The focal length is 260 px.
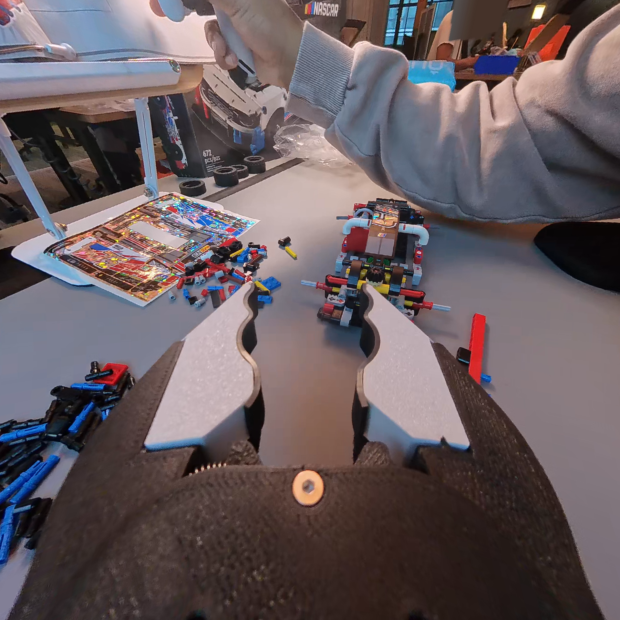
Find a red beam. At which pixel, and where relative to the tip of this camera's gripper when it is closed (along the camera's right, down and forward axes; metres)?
(477, 342), offset (0.135, 0.041, 0.057)

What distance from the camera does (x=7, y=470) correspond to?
0.15 metres

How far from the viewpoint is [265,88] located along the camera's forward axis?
1.657 feet

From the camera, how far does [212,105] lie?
45.8cm

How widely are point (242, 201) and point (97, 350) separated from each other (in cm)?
30.9

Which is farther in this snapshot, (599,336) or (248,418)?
(599,336)

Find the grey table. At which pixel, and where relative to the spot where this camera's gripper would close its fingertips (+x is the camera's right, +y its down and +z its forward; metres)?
[100, 335], offset (-0.181, 0.037, 0.073)

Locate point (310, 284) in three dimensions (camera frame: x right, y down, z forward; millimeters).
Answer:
(0, -25, 250)

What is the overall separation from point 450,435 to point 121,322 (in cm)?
27.0

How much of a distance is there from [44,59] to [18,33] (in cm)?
1.9

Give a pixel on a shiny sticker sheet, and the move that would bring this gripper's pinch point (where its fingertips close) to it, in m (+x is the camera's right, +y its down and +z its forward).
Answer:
[134,244], offset (-0.214, -0.065, 0.165)

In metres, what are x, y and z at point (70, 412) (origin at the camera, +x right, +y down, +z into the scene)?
(-0.155, 0.066, 0.168)

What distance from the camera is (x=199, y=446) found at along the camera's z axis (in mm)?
62

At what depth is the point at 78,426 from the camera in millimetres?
166

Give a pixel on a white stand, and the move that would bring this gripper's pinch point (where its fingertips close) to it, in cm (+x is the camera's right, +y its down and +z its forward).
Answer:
[84,74], offset (-19.4, -18.9, 7.1)

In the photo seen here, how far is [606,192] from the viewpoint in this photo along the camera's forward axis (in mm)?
269

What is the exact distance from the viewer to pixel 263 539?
0.143 feet

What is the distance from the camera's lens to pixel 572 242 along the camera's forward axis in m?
0.30

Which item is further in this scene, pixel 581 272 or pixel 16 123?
pixel 16 123

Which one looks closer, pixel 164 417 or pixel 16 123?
pixel 164 417

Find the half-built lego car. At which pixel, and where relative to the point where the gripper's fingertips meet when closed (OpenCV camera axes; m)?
[376, 261], offset (0.053, -0.024, 0.056)

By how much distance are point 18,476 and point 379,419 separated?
21.2cm
